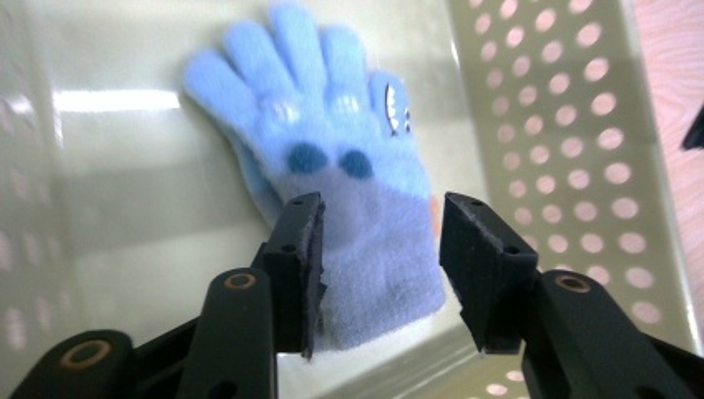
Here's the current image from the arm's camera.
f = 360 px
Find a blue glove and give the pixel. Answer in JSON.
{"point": [349, 167]}
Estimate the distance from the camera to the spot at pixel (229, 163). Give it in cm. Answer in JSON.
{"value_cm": 14.8}
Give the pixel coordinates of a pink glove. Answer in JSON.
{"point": null}
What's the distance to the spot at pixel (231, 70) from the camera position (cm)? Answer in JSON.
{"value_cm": 13.7}
